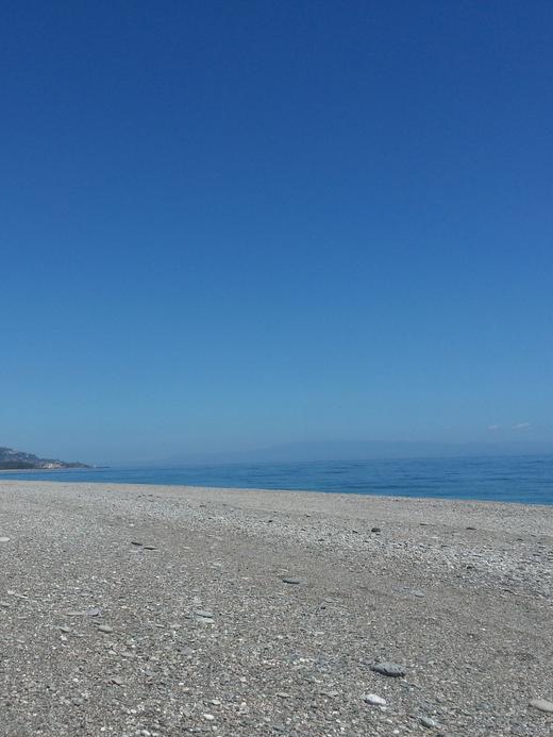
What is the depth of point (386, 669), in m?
4.789
